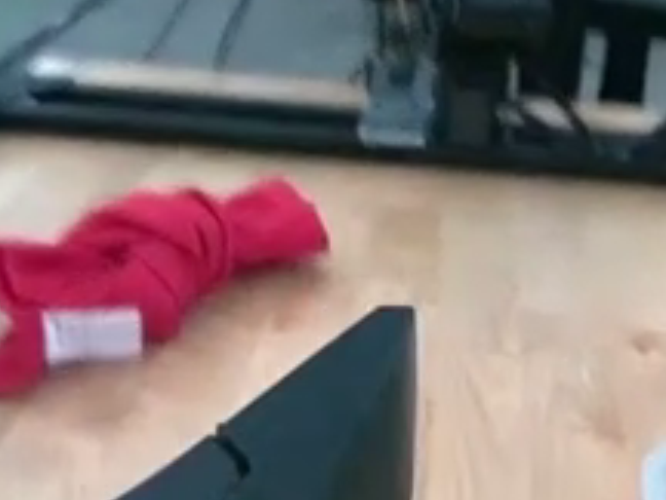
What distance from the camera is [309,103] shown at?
85.5cm

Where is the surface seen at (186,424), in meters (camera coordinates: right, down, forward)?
(-0.066, 0.080, 0.487)

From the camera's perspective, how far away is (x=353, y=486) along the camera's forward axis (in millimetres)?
77

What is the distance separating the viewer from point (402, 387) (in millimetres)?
93

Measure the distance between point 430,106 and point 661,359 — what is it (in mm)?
347

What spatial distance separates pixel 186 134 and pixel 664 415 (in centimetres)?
44.5

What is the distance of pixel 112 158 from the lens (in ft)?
2.516

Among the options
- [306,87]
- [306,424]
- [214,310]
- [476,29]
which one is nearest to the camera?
[306,424]

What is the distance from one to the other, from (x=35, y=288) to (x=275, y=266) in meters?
0.162

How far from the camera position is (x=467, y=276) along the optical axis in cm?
62.3

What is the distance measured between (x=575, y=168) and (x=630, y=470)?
361mm

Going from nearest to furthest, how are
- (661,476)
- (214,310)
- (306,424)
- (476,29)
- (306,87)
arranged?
(306,424), (661,476), (214,310), (476,29), (306,87)

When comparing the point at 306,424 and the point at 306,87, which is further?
the point at 306,87

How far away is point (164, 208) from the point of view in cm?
56.2

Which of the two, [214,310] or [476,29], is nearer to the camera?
[214,310]

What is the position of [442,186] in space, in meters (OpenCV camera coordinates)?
(0.084, -0.048, 0.746)

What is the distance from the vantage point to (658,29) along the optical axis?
1.081 m

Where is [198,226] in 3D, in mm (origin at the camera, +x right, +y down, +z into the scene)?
(-71, -14, 561)

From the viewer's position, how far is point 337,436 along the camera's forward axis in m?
0.076

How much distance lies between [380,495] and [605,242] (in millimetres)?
617

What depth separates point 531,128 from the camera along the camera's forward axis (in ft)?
2.614

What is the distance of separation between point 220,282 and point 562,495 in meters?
0.233
